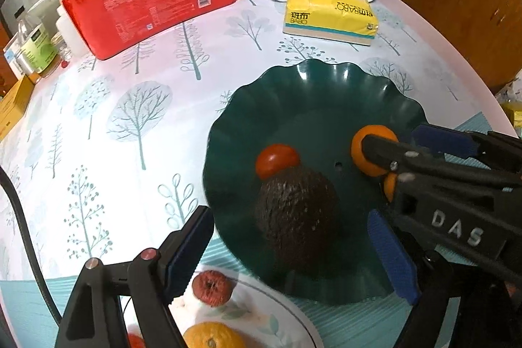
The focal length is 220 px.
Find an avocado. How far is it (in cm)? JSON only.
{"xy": [296, 207], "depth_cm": 13.0}
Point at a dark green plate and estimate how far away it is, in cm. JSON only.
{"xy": [310, 106], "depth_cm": 22.8}
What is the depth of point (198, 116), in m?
0.220
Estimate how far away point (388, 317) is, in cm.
14.5
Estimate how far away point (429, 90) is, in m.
0.272
